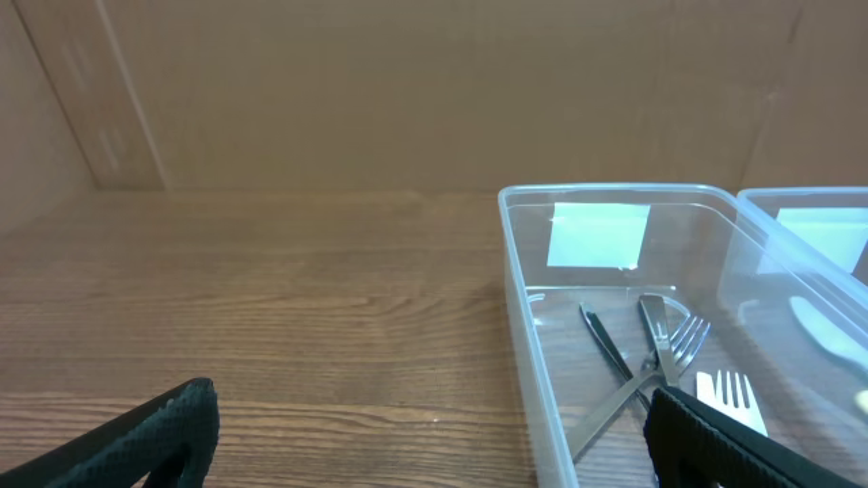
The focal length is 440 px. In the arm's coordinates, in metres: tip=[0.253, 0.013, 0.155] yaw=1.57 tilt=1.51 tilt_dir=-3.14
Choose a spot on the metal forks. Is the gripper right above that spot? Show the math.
Metal forks: pixel (659, 330)
Going straight down, the gripper lands: below the image
Error right in the image ≈ 0.181 m
Error up in the image ≈ 0.208 m
Image right, in the arm's axes = (cos(yaw), sin(yaw)) = (cos(1.57), sin(1.57)) = (0.001, 1.000)
Image up, in the arm's axes = (-sin(yaw), cos(yaw)) = (-1.000, 0.001)
Move = error right × image right + error up × image up = 0.181 × (0.001, 1.000) + 0.208 × (-1.000, 0.001) = (-0.208, 0.181) m
New position = tip + move = (0.253, 0.013) + (-0.208, 0.181) = (0.045, 0.194) m
Length of the move = √((-0.208)² + 0.181²) = 0.276 m
Lined up (within 0.02 m)? 0.276 ≥ 0.02, so no
